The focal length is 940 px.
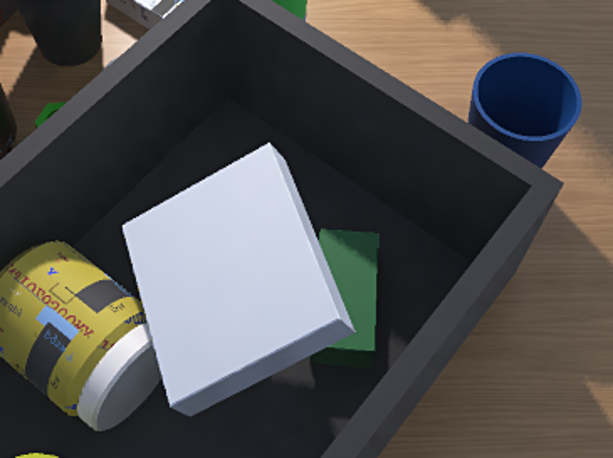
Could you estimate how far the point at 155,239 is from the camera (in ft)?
1.816

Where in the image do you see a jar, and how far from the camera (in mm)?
[71, 334], 528 mm

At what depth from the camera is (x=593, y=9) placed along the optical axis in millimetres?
764

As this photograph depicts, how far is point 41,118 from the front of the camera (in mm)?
671

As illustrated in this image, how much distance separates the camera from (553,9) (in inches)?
30.01

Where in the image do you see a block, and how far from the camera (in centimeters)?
[356,292], 60.0 centimeters

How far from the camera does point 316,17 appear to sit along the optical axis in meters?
0.748

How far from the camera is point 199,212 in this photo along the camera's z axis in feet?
1.801

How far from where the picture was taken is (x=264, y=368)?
0.504m

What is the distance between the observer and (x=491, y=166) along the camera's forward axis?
21.73 inches
